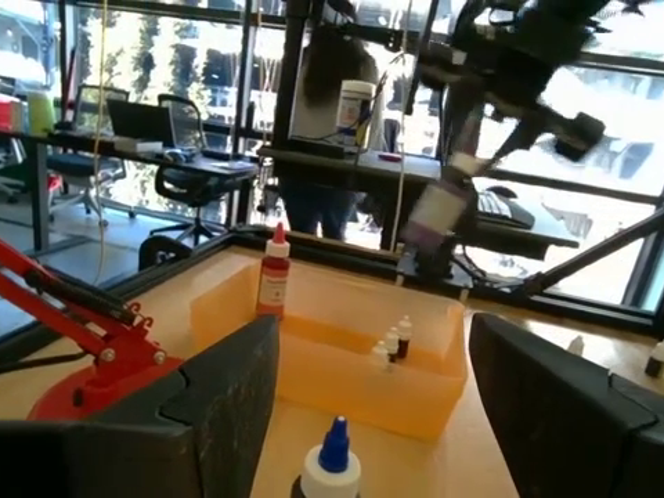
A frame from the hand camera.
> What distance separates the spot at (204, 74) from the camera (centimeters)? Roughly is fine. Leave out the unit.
345
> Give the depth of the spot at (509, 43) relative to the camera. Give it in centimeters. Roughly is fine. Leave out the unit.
39
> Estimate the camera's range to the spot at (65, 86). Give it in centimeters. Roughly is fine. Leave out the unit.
339
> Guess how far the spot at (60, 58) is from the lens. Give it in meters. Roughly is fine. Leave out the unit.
3.40
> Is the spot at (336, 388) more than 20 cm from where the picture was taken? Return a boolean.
true
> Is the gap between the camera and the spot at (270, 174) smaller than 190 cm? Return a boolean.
true
